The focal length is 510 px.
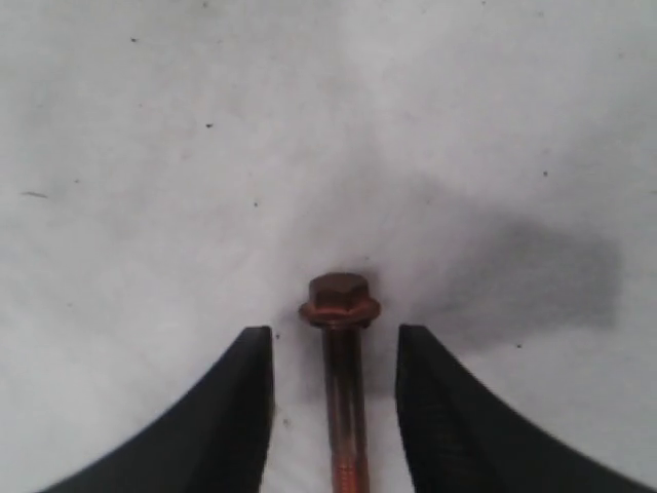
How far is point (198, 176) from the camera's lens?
0.435 feet

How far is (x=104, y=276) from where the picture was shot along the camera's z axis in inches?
5.37

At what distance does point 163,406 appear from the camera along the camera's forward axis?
5.51 inches

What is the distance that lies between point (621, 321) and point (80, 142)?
14.8 cm

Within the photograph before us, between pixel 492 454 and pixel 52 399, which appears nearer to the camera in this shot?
pixel 492 454

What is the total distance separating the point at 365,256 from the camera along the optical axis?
0.134 metres

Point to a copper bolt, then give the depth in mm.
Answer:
(343, 307), 121 mm

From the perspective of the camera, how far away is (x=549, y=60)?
0.127 m

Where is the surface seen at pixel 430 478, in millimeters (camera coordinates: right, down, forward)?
(18, 44, 89)

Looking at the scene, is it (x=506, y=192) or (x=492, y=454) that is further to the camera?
(x=506, y=192)

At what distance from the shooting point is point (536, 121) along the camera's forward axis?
12.8 centimetres

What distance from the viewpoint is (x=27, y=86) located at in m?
0.131

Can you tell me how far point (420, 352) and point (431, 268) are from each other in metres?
0.038

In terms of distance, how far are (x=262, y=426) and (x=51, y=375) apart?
0.072m

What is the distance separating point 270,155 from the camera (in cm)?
13.1

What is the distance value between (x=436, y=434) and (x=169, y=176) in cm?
9.0

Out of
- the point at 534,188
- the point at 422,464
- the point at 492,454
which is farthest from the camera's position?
the point at 534,188

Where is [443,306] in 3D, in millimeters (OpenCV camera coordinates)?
(30, 22, 135)
